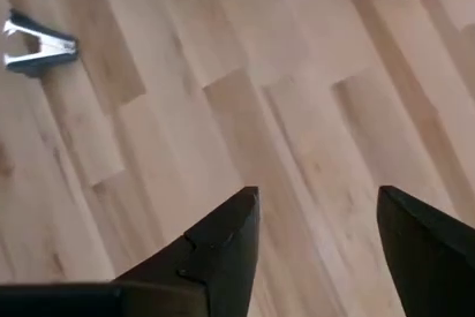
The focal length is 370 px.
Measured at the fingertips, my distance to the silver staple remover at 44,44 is 304 mm.
